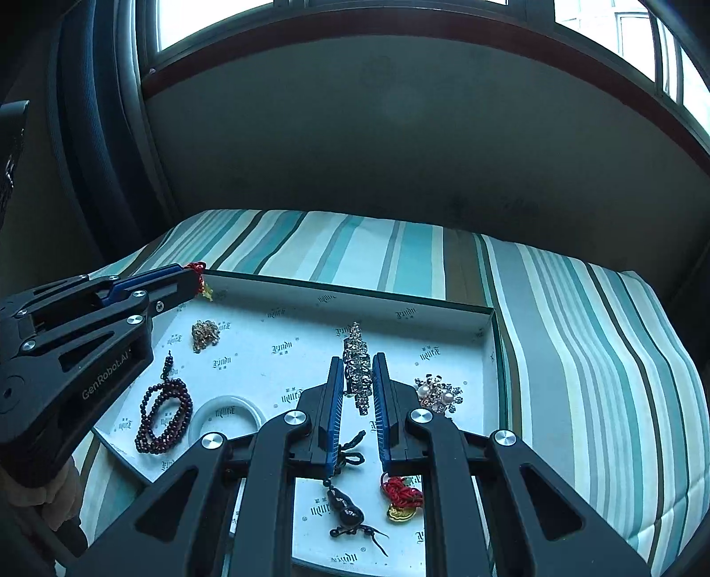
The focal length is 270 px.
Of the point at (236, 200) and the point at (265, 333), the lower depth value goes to the point at (265, 333).
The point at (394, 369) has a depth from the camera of 21.7 centimeters.
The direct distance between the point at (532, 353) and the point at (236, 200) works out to 79.5 centimeters.
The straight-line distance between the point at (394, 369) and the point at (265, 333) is 12.4 centimeters.
